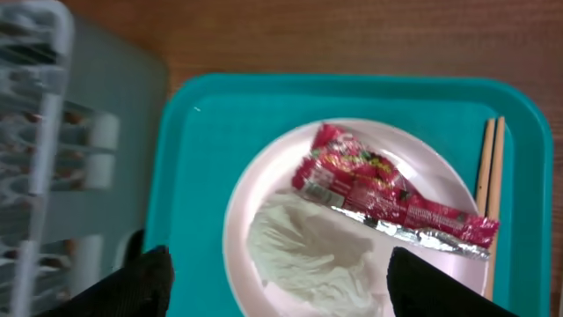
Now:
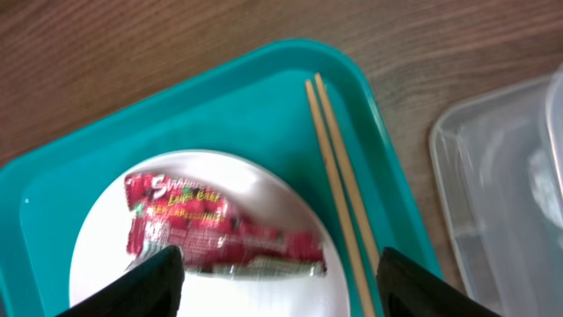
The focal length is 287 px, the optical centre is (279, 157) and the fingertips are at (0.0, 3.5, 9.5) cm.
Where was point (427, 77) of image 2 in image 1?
out of view
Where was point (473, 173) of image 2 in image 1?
out of view
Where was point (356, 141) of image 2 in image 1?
[512, 184]
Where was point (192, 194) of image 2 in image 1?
[366, 158]
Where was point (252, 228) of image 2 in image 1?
[427, 203]
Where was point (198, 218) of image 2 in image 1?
[369, 179]
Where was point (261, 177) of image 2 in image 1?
[432, 168]
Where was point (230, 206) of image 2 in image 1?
[401, 180]
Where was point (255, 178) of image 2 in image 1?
[426, 167]
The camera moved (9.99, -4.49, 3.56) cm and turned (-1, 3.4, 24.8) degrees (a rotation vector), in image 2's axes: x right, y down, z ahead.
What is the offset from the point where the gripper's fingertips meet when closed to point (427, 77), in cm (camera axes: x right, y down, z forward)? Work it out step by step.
Same point in image 1: out of view, so can't triangulate
Estimated depth ≈ 17.3 cm
Right of the camera ≈ 9.1 cm
Down from the camera ≈ -4.9 cm
Offset = (right, down, depth) - fingertips = (9.1, -4.9, 17.3) - (0.0, 3.5, 9.5) = (9.1, -8.4, 7.8) cm
Between the fingers? no
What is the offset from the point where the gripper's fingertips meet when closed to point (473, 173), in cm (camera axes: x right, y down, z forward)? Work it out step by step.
Same point in image 1: out of view, so can't triangulate
Estimated depth ≈ 16.2 cm
Right of the camera = (x - centre x) × depth / focal length = (473 - 279) × 16.2 / 287 = 11.0 cm
Down from the camera = (y - centre y) × depth / focal length = (173 - 157) × 16.2 / 287 = 0.9 cm
Offset = (right, down, depth) - fingertips = (11.0, 0.9, 16.2) - (0.0, 3.5, 9.5) = (11.0, -2.6, 6.7) cm
Between the fingers? no
